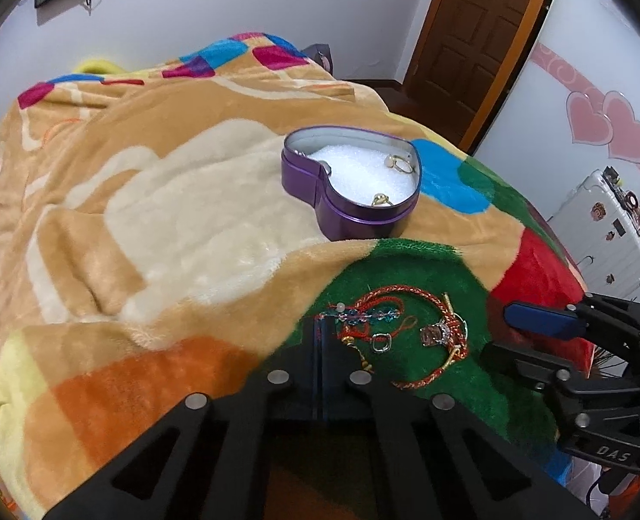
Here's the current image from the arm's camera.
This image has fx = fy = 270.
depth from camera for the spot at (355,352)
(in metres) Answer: The camera is 0.095 metres from the spot at (355,352).
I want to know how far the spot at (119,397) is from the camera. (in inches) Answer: Roughly 3.0 inches from the viewpoint.
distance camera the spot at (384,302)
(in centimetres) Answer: I'd estimate 13.6 centimetres.
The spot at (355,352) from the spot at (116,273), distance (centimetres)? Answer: Close to 13.9 centimetres.
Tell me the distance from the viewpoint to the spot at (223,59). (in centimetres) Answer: Close to 45.5 centimetres.
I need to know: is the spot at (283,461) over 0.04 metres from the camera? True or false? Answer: true
